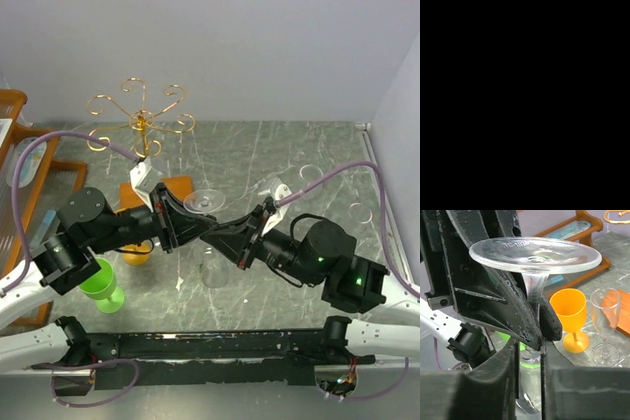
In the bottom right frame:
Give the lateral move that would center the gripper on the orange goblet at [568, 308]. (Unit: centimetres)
right 7.3
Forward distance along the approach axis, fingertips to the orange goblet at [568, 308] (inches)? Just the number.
9.2
